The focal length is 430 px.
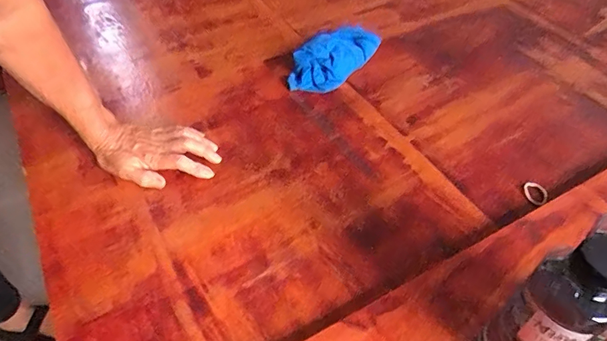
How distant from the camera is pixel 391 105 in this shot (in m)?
0.646

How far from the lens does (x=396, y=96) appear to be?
65.8 centimetres

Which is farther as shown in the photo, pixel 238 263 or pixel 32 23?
pixel 238 263

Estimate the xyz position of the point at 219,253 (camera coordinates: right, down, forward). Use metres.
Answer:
(-0.092, 0.090, 0.471)

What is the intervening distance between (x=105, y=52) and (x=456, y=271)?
0.740m

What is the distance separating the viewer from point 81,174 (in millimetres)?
533

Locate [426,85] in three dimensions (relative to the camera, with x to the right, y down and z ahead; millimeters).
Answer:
(194, -134, 680)

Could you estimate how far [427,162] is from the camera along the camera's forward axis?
57.0cm

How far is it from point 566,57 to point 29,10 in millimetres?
779

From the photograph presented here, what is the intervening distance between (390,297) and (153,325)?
23.2 centimetres

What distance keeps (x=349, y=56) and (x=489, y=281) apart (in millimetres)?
417

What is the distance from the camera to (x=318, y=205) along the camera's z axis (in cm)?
52.3

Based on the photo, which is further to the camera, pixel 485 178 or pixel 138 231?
pixel 485 178

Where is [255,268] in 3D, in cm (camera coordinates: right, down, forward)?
(-5.2, 10.5, 46.0)

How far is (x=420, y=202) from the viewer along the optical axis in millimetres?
531

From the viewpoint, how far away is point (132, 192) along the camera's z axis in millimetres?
526

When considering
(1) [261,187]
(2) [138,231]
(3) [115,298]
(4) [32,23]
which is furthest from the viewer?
(1) [261,187]

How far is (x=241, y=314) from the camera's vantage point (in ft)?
1.393

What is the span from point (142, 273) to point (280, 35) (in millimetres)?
512

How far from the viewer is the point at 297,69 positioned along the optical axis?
667mm

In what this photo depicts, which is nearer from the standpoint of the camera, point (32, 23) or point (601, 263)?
point (601, 263)

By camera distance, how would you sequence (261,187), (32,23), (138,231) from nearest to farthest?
(32,23) → (138,231) → (261,187)

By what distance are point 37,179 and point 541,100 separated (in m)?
0.727
